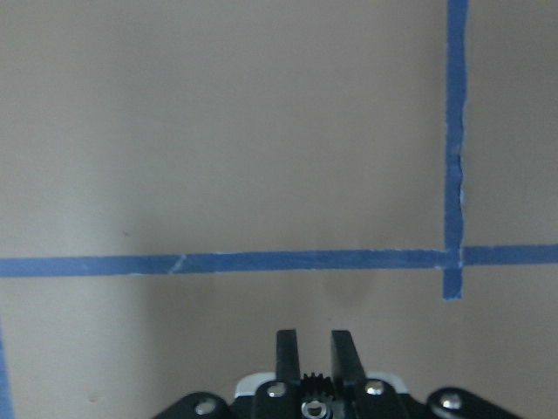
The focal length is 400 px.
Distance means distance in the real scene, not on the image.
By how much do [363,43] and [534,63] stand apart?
87 millimetres

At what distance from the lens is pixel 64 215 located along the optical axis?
0.707 ft

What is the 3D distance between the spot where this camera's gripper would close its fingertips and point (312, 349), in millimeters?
68

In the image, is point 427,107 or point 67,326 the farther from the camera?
point 67,326

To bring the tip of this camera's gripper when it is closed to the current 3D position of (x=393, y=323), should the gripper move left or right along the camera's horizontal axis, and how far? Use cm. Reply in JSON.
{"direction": "right", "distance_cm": 4.9}

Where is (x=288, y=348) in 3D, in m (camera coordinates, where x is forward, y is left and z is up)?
(0.141, -0.002, -0.049)

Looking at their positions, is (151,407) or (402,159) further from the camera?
(151,407)

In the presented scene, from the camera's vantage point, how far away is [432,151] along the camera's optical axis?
20.8cm

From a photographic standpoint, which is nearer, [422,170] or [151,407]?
[422,170]

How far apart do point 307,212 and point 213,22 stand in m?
0.11

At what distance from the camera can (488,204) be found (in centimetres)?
21.2

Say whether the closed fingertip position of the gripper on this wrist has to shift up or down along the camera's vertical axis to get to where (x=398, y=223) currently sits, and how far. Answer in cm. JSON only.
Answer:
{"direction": "up", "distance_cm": 5.1}

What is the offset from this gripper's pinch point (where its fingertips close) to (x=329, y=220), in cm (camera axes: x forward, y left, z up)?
(5.4, -1.3, 5.2)

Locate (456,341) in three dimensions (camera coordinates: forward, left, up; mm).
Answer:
(224, -96, -74)

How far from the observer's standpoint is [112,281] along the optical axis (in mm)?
221

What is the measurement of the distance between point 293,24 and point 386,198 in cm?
10.0

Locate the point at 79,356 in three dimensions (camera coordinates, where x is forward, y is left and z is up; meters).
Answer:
(0.228, 0.115, -0.084)

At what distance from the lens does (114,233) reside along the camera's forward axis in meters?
0.22

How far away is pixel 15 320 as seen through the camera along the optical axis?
0.23 m

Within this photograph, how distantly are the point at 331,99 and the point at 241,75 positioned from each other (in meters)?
0.05

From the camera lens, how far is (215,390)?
0.23 m

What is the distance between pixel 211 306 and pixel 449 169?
5.77 inches

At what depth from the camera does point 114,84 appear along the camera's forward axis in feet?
0.67

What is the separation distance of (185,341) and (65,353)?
69mm

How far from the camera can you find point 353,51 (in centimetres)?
20.1
